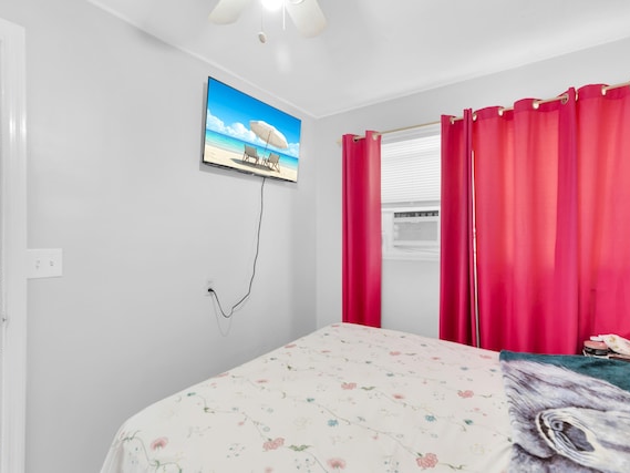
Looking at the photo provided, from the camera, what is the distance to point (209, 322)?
208 cm

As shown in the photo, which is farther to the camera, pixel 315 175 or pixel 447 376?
pixel 315 175

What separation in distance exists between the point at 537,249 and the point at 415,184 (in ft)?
3.18

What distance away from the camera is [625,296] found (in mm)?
1687

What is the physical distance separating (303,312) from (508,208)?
189 cm

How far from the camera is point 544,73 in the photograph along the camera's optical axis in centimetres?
200

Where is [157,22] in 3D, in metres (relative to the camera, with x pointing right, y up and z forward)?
(-0.86, 1.17, 1.67)

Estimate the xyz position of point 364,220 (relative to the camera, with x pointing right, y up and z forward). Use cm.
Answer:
(43, 14, 265)

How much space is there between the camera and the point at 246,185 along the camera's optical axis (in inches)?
92.6

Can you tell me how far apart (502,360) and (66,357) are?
2107 millimetres

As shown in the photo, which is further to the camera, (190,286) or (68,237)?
(190,286)

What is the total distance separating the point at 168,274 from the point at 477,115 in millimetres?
2321

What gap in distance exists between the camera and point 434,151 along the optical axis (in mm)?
2418

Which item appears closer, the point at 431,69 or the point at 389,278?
the point at 431,69

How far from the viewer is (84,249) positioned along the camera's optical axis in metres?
1.52

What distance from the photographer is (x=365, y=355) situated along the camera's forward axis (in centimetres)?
161

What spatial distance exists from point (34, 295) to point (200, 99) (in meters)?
1.42

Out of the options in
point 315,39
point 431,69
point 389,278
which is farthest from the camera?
point 389,278

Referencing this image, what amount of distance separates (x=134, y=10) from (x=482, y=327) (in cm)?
281

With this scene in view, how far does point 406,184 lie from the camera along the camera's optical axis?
2.56 m

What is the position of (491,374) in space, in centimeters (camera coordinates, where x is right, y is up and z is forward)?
(79, -62, 136)

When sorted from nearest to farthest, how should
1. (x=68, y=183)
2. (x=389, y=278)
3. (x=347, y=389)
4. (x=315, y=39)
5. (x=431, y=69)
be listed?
1. (x=347, y=389)
2. (x=68, y=183)
3. (x=315, y=39)
4. (x=431, y=69)
5. (x=389, y=278)

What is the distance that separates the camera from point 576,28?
5.64ft
